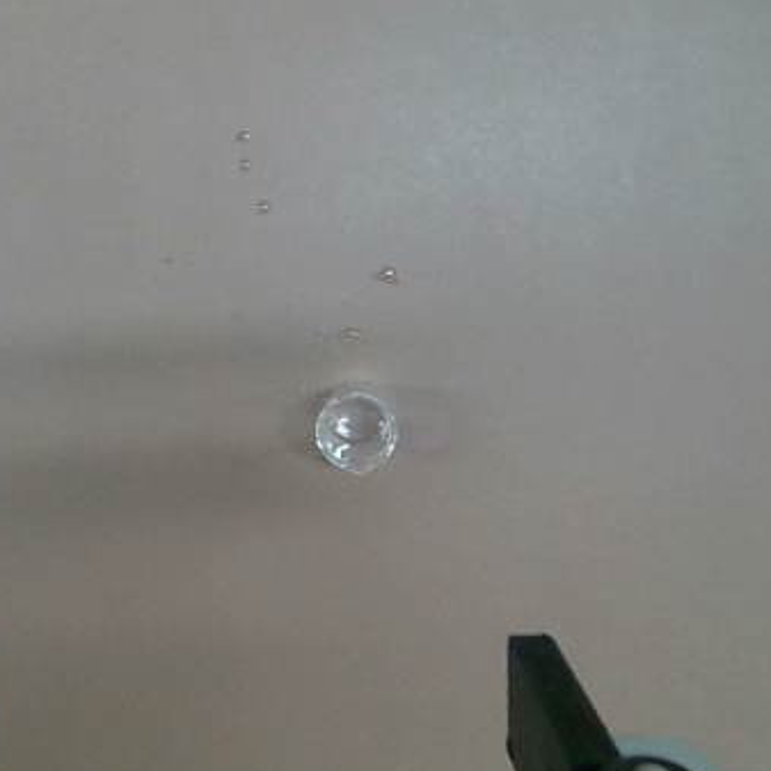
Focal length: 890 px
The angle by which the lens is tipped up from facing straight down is 11 deg.
